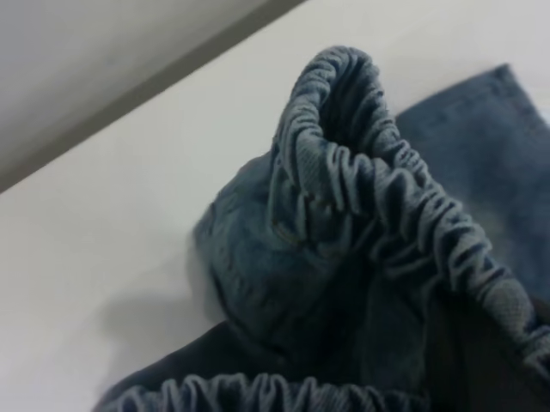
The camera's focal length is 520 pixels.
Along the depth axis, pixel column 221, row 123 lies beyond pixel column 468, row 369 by 31.0 cm.
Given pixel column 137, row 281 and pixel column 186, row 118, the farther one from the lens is pixel column 186, row 118.
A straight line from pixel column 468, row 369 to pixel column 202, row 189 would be 30.3 cm long.
